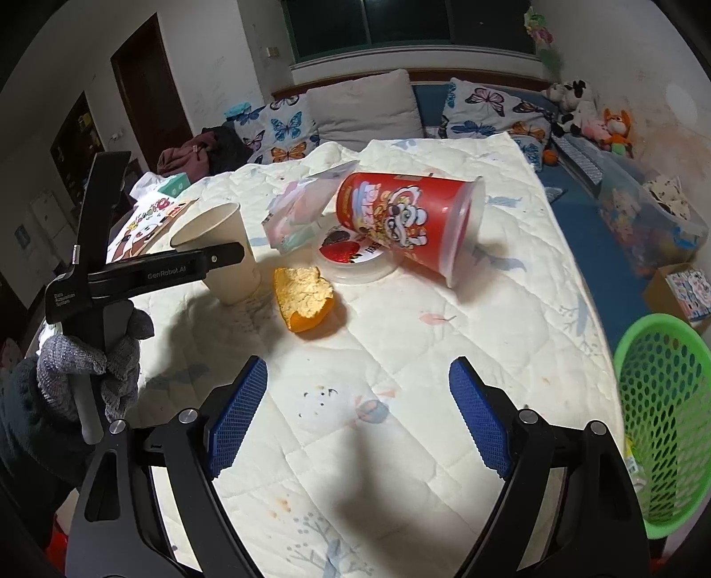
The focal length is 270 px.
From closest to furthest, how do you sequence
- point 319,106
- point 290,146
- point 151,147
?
point 319,106, point 290,146, point 151,147

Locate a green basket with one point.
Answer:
[662,418]

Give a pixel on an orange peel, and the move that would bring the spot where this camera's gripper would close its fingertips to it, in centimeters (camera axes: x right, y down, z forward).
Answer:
(307, 298), offset (-4.1, -2.7, 8.4)

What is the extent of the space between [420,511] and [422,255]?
0.567 feet

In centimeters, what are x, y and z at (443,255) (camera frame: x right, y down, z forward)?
(5.9, -2.2, 18.3)

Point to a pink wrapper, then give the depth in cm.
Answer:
(298, 209), 21.2 cm

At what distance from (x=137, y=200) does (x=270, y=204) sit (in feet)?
1.503

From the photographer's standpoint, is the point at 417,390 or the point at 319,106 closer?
the point at 417,390

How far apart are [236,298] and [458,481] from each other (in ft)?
0.791

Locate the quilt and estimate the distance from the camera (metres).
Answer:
(445,356), 0.183 metres

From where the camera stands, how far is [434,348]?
0.621 ft

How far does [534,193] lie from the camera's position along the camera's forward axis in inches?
11.90

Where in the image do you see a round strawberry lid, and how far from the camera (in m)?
(351, 260), 0.246 m

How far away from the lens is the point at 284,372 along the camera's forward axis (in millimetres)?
195

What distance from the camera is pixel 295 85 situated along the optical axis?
72.13 inches

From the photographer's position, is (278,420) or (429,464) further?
(278,420)

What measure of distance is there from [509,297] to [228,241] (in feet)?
0.787

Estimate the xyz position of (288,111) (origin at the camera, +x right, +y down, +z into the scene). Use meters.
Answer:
(-0.413, -1.035, 1.344)

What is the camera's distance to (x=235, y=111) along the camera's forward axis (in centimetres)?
152.8

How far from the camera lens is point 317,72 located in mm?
1752

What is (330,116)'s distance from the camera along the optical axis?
4.308ft

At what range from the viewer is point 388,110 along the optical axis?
3.968 feet

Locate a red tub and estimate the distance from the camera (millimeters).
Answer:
(409, 222), 190 millimeters
